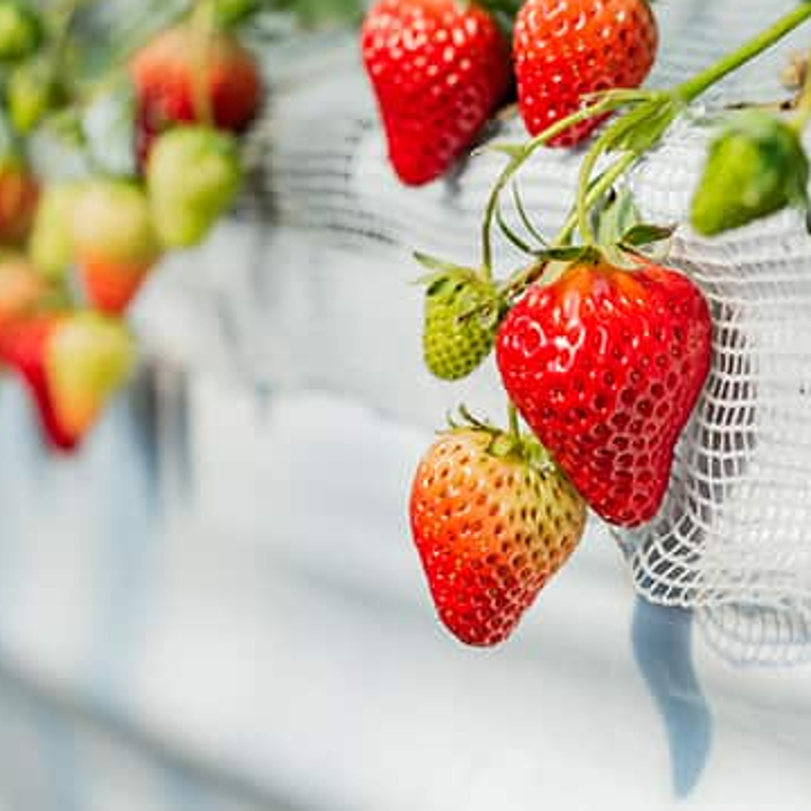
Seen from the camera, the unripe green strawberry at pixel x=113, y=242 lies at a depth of 57.3cm.
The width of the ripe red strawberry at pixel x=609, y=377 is 3.2cm.
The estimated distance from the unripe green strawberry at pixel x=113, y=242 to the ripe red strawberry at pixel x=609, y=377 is 19.8cm.
